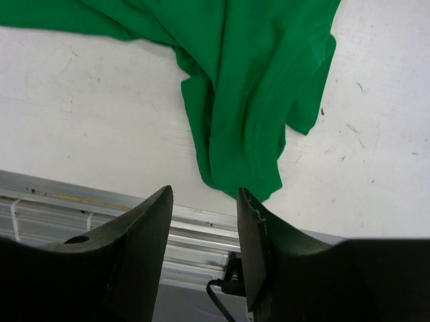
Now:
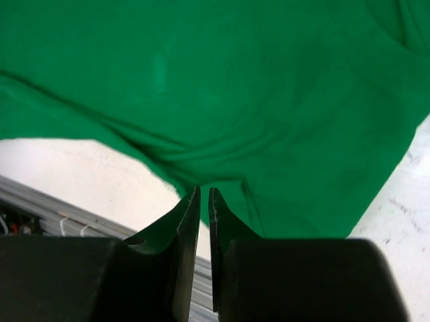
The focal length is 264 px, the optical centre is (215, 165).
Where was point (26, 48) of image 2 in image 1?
out of view
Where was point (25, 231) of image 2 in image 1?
out of view
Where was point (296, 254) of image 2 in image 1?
on the gripper
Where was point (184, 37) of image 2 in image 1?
out of view
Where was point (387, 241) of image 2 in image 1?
[342, 159]
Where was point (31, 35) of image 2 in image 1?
out of view
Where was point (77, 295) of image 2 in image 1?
on the gripper
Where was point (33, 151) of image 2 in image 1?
out of view
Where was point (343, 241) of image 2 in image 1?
on the gripper
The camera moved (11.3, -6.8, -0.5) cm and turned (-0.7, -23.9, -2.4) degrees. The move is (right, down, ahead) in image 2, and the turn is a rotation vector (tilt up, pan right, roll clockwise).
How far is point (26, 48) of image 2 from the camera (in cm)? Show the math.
In image 1: out of view, so can't triangulate
Depth ≈ 31.4 cm
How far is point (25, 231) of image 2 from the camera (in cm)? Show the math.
In image 1: out of view, so can't triangulate
Depth ≈ 48.7 cm
